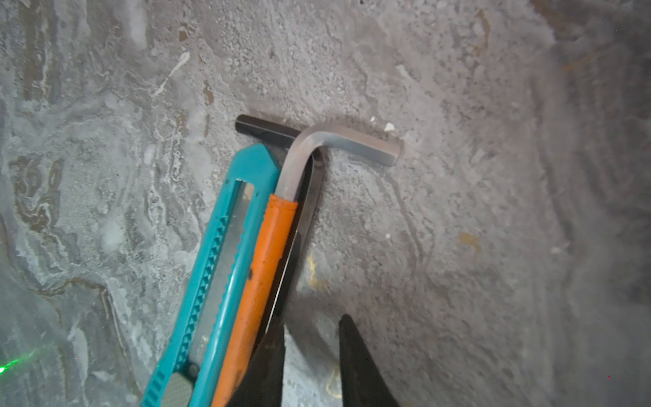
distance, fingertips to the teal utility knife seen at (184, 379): 0.061 m.
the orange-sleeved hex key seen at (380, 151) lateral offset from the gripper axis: 0.031 m right.
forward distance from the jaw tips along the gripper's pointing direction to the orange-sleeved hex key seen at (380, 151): 0.030 m.
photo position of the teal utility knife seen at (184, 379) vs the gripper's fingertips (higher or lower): Lower.
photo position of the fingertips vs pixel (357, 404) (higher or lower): Higher.
